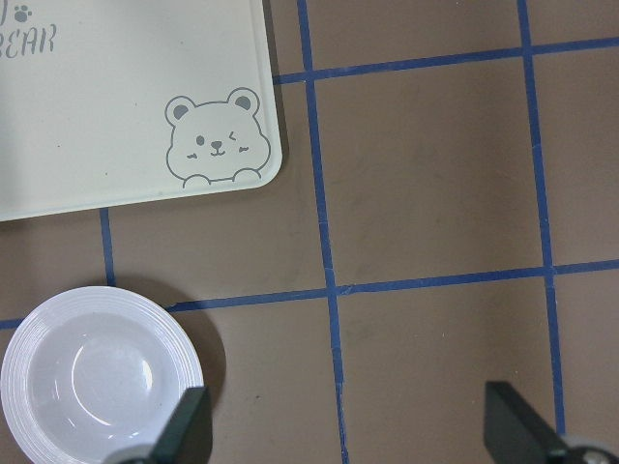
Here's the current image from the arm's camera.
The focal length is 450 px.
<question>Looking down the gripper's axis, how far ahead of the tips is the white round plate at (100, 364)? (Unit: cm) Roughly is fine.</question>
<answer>33 cm.</answer>
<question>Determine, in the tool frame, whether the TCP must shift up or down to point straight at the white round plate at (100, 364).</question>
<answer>Down.</answer>
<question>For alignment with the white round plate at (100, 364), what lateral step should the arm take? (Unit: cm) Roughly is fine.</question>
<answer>25 cm left.</answer>
